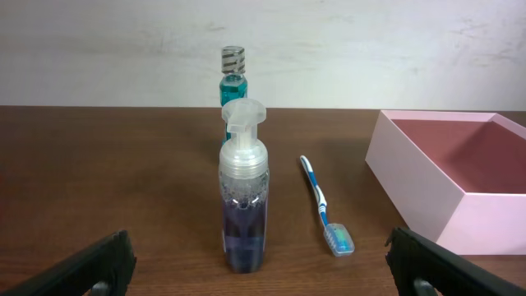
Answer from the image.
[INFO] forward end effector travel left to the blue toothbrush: 154 millimeters
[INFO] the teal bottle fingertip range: 284 millimeters
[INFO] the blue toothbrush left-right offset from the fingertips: Right 83 millimeters
